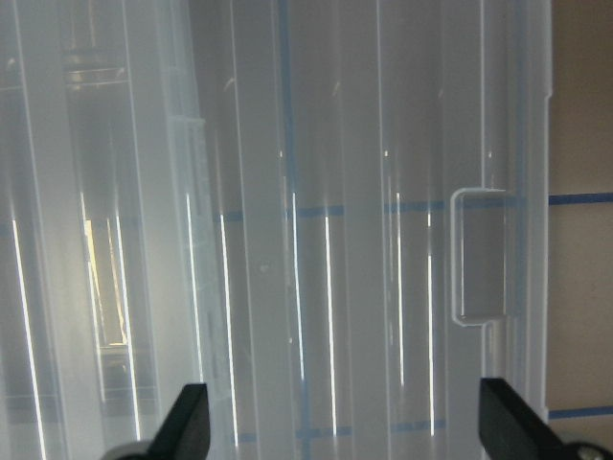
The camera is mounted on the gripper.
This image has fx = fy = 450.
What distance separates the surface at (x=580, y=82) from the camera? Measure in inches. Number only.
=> 17.7
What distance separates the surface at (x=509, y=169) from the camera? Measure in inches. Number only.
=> 18.0
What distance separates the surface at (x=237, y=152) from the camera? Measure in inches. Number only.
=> 17.4
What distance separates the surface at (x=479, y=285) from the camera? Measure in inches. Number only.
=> 18.5
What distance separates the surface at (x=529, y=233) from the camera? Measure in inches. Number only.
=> 18.3
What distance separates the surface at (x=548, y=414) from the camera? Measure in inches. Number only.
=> 19.3
